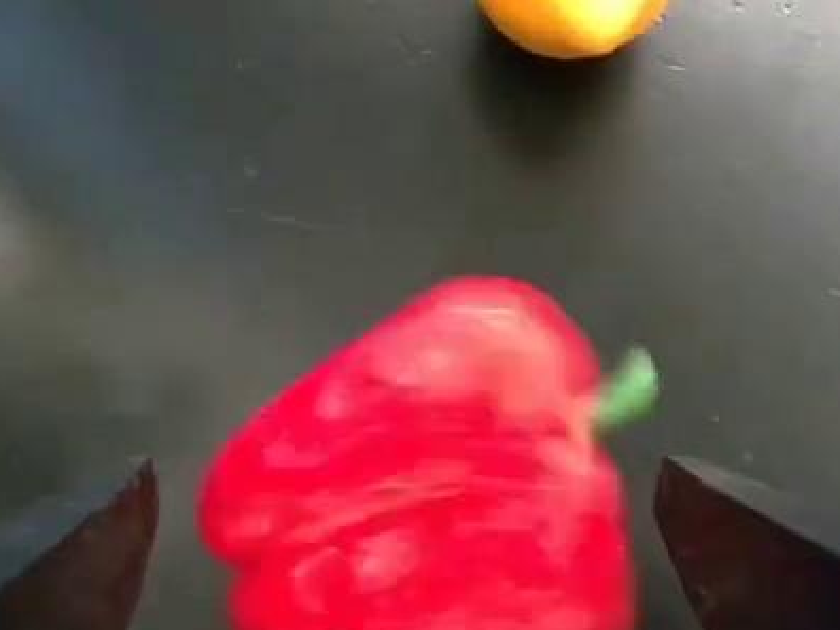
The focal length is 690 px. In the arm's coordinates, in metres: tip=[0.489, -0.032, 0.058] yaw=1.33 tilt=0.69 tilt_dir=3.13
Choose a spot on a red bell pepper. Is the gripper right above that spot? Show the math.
Red bell pepper: at (427, 499)
Going straight down, the gripper lands at: (429, 498)
Offset right in the image ≈ -0.001 m
Offset up in the image ≈ 0.000 m
Image right, in the arm's axes = (cos(yaw), sin(yaw)) = (cos(1.33), sin(1.33)) = (0.238, 0.971)
Image up, in the arm's axes = (-sin(yaw), cos(yaw)) = (-0.971, 0.238)
Move = offset right × image right + offset up × image up = -0.001 × (0.238, 0.971) + 0.000 × (-0.971, 0.238) = (0.000, -0.001) m
Goal = tip + move = (0.489, -0.032) + (0.000, -0.001) = (0.489, -0.033) m
Distance to move = √(0.000² + (-0.001)²) = 0.001 m
Lined up (within 0.02 m)? 0.001 < 0.02, so yes
